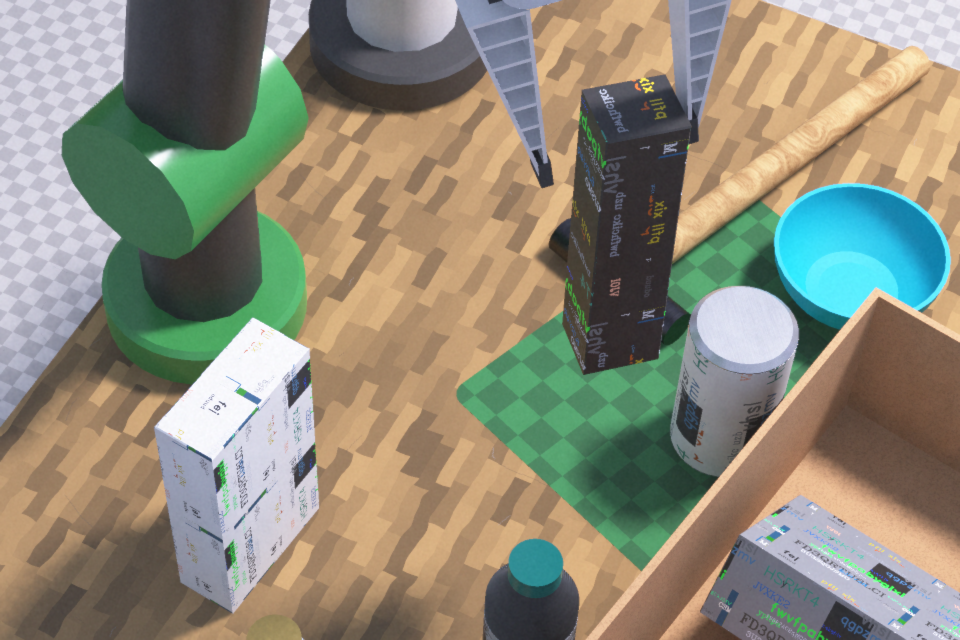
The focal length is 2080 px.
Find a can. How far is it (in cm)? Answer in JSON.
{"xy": [731, 374], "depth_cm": 123.4}
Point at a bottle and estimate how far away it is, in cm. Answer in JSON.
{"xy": [531, 596], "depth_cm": 113.3}
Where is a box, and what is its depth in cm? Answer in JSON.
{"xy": [240, 463], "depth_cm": 115.8}
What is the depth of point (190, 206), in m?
1.206
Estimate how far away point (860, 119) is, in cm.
149.7
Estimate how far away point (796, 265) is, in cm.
141.8
